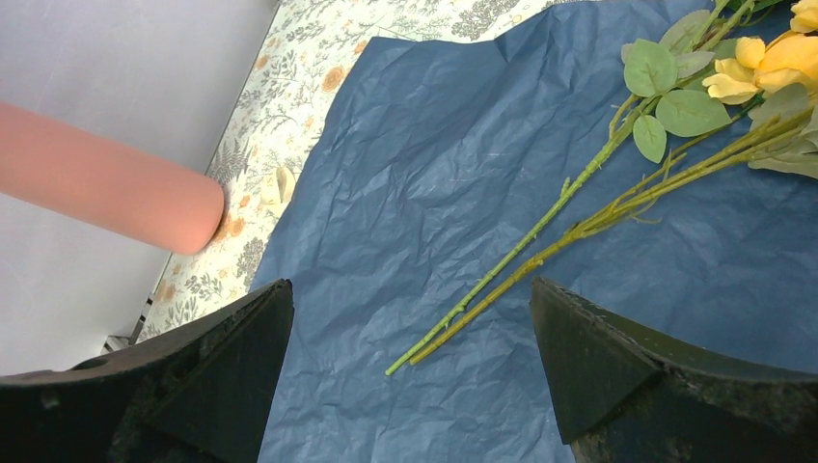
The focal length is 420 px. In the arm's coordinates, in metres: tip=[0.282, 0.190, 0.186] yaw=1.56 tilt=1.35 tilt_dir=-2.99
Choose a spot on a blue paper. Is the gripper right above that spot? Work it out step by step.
Blue paper: at (467, 124)
Where the gripper would land: (562, 349)
Offset right in the image ~ -0.051 m
Offset up in the image ~ 0.200 m
Image right, in the arm's axes = (cos(yaw), sin(yaw)) = (cos(1.56), sin(1.56)) = (0.011, 1.000)
Image up, in the arm's axes = (-sin(yaw), cos(yaw)) = (-1.000, 0.011)
Move = offset right * image right + offset up * image up = -0.051 * (0.011, 1.000) + 0.200 * (-1.000, 0.011) = (-0.201, -0.049) m
Goal = tip + move = (0.282, 0.190) + (-0.201, -0.049) = (0.081, 0.141) m
Length of the move = sqrt((-0.201)**2 + (-0.049)**2) = 0.207 m
Lined up (within 0.02 m)? 0.207 >= 0.02, so no
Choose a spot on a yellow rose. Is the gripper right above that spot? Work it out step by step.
Yellow rose: at (777, 65)
Where the gripper would land: (562, 349)
Offset right in the image ~ 0.152 m
Offset up in the image ~ 0.139 m
Image right, in the arm's axes = (cos(yaw), sin(yaw)) = (cos(1.56), sin(1.56)) = (0.011, 1.000)
Image up, in the arm's axes = (-sin(yaw), cos(yaw)) = (-1.000, 0.011)
Move = offset right * image right + offset up * image up = 0.152 * (0.011, 1.000) + 0.139 * (-1.000, 0.011) = (-0.137, 0.154) m
Goal = tip + move = (0.282, 0.190) + (-0.137, 0.154) = (0.145, 0.344) m
Length of the move = sqrt((-0.137)**2 + 0.154**2) = 0.206 m
Lined up (within 0.02 m)? 0.206 >= 0.02, so no
